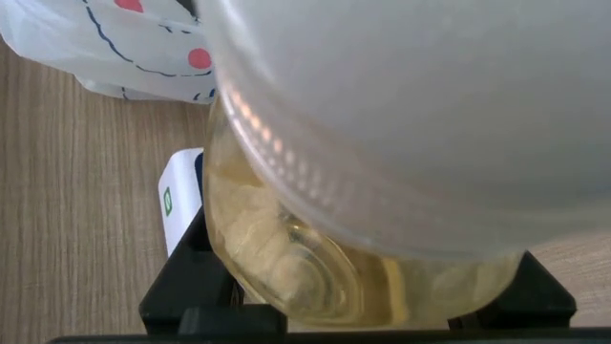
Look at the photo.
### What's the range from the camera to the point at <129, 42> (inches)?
The camera is separated from the point at <129, 42> by 7.5 in.

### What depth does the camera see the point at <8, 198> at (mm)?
The camera is separated from the point at <8, 198> by 170 mm.

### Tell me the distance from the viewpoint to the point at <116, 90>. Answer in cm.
The camera is separated from the point at <116, 90> by 22.7 cm.

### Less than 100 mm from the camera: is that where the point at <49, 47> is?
No.

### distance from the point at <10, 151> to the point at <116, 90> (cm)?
A straight line from the point at <10, 151> to the point at <116, 90> would be 7.5 cm long.

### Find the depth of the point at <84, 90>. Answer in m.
The camera sees the point at <84, 90> at a depth of 0.221 m.

